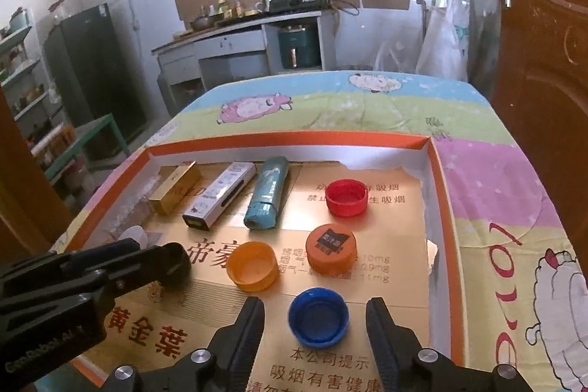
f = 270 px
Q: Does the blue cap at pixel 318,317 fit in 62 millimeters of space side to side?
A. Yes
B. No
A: A. Yes
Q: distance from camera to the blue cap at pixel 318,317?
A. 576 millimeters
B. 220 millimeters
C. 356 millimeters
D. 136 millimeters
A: D. 136 millimeters
